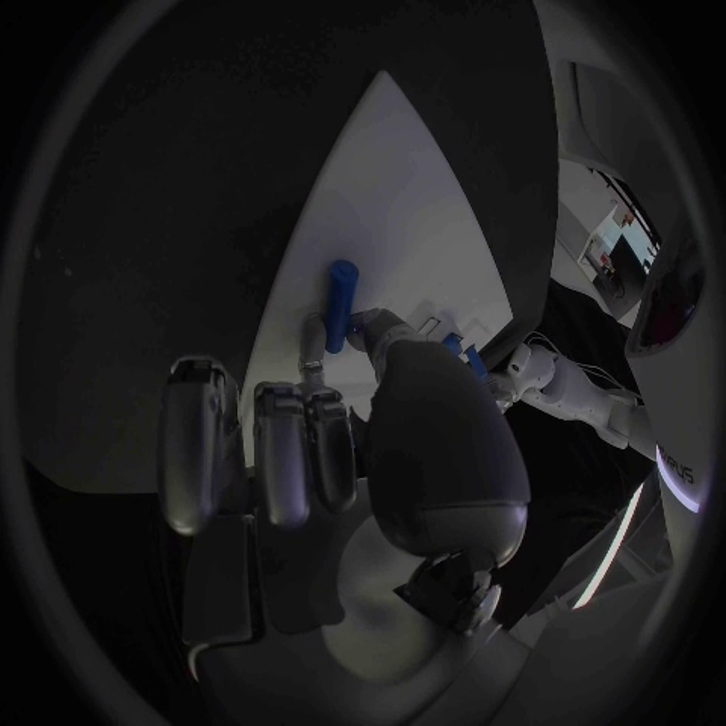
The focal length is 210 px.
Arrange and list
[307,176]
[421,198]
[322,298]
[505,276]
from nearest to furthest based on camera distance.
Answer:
[307,176] < [421,198] < [322,298] < [505,276]

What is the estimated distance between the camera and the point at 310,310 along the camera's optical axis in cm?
11.8

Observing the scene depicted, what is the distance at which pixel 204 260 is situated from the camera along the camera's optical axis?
0.072 metres

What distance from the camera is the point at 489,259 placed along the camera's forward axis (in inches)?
5.95

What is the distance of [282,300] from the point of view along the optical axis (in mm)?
103

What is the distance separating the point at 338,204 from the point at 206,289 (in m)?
0.072

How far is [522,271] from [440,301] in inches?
5.74

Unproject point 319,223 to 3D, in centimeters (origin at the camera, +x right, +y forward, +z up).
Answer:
(-1.7, 8.1, 4.9)

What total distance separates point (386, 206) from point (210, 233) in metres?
0.081

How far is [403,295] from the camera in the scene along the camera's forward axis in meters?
0.142

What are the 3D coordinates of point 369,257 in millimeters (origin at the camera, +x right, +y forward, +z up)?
(7, 106, 46)

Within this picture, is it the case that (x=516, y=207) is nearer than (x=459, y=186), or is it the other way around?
(x=459, y=186)

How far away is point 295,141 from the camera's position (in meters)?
0.056

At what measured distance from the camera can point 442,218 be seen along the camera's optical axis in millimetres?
104

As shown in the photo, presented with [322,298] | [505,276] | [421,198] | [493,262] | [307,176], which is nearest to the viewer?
[307,176]

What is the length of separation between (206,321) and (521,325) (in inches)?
22.50

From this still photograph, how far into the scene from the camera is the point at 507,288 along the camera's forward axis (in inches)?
8.28

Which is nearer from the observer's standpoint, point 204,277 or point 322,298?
point 204,277

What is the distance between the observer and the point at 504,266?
171 millimetres

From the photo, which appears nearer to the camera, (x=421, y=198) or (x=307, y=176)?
(x=307, y=176)

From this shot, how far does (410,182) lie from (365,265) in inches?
1.71

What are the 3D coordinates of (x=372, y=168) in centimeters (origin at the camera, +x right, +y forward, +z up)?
(0.6, 7.2, 6.6)
